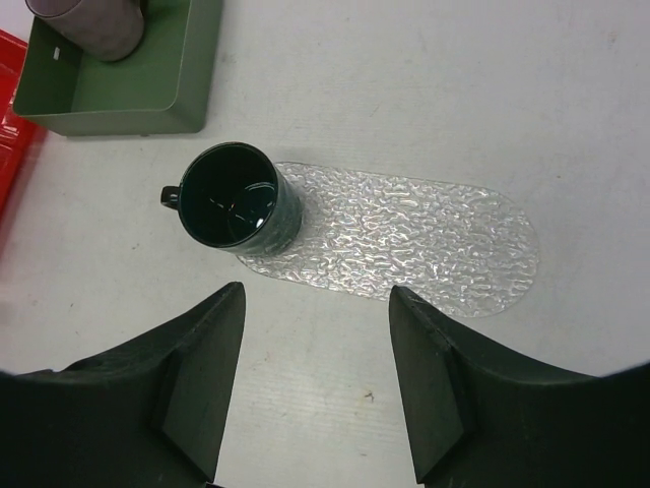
(1) Need depth of the dark mug at pixel (236, 203) from the camera. A rough figure will do.
Solution: 0.40 meters
(2) how far is the dark mug at pixel (236, 203) off the gripper centerline, left or right? A rough figure will do.
Solution: 0.08 meters left
(3) How far does the hand have to reach forward to get level with the green box at pixel (154, 92)? A rough figure will do.
Solution: 0.35 meters
(4) How far do I need to slide sideways to line up with the green box at pixel (154, 92)? A rough figure will do.
Solution: 0.19 meters left
